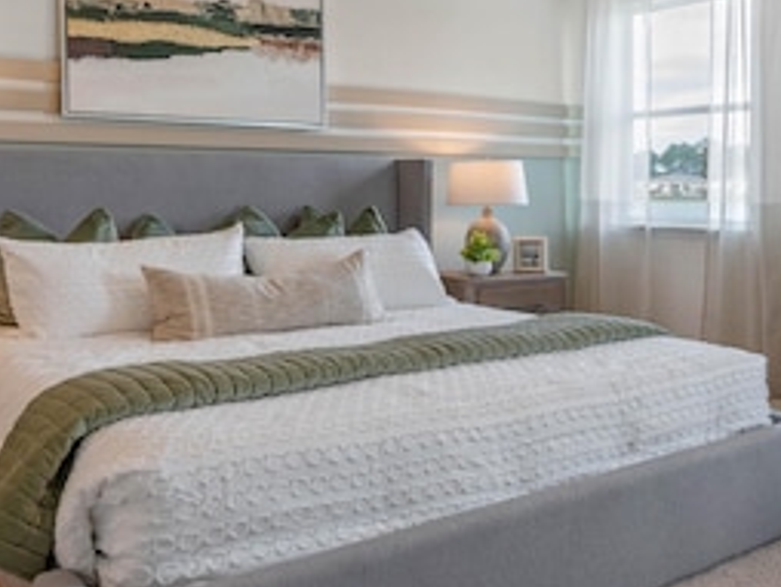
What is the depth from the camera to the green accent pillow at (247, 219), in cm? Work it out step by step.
Edge pixels: (226, 215), (282, 235)
Physical span across the view: about 27.1 cm
Span in pixels = sqrt((282 - 226)^2 + (235 - 215)^2) = 59 px
Focal length: about 890 px
Depth = focal length * physical span / span in pixels = 890 * 27.1 / 59 = 408.8 cm
